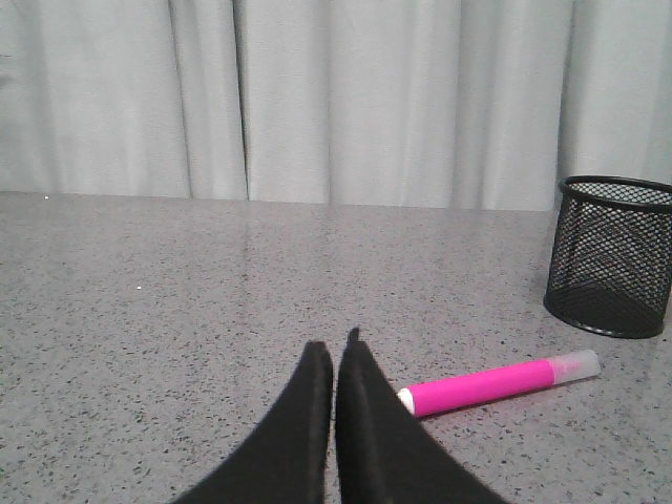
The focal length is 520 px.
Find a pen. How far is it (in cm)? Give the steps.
Position in the image: (431, 398)
Edges: (496, 369), (502, 397)
Span in the image = √((502 − 496)² + (397 − 369)²) = 29 px
Actual span ≈ 1.5 cm
Distance = focal length × actual span ÷ span in the image = 520 × 1.5 ÷ 29 = 26.9 cm
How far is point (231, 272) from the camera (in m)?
0.443
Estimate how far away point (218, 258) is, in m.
0.470
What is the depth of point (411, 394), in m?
0.265
